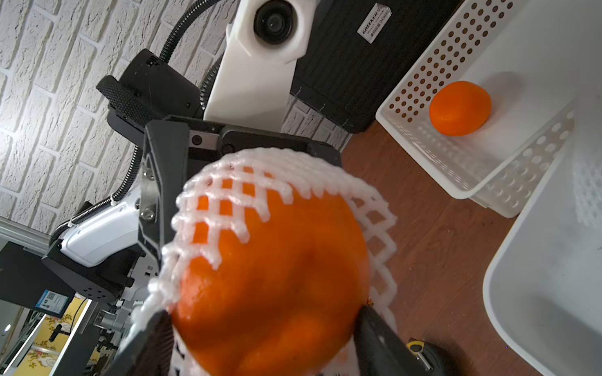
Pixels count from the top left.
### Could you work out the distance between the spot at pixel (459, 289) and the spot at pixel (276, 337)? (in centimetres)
35.9

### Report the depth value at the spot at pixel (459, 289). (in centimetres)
37.2

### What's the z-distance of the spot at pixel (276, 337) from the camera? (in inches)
3.1

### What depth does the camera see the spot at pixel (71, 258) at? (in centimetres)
34.2

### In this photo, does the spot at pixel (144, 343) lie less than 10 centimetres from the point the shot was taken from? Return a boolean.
true

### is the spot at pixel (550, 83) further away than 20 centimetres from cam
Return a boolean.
true

